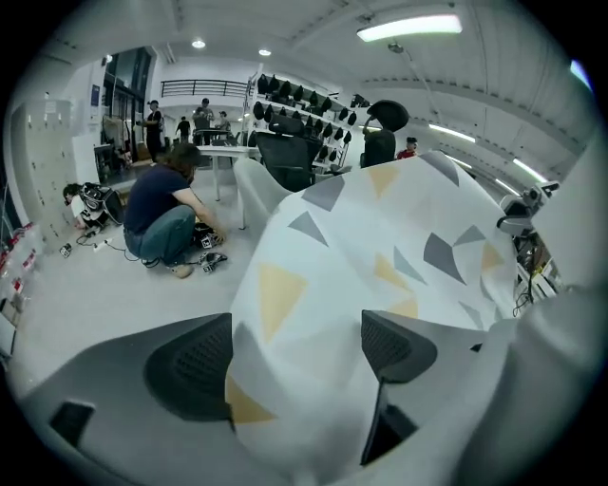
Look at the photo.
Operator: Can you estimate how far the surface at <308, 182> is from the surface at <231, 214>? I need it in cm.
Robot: Around 99.4 cm.
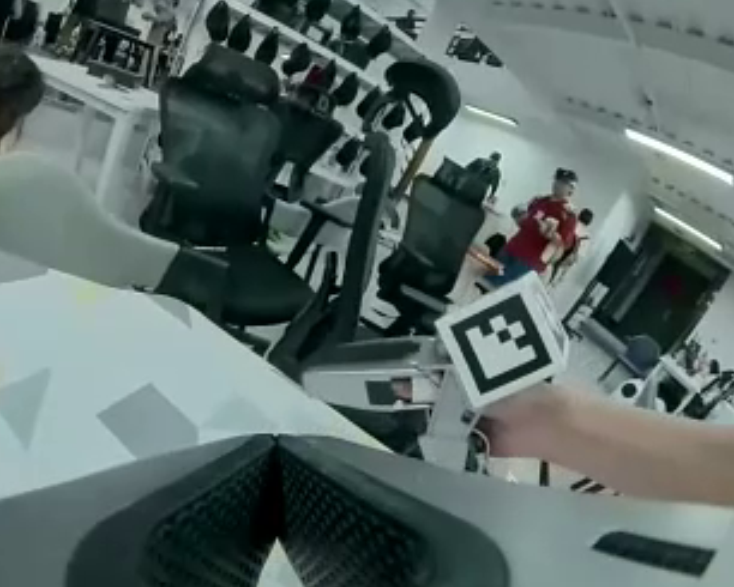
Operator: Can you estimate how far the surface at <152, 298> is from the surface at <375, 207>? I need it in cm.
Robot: Around 40.1 cm.
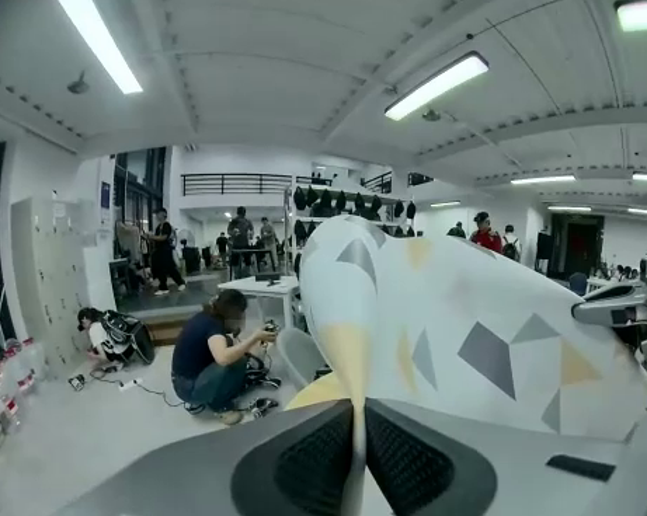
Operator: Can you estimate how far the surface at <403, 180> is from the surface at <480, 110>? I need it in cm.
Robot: Around 190.3 cm.
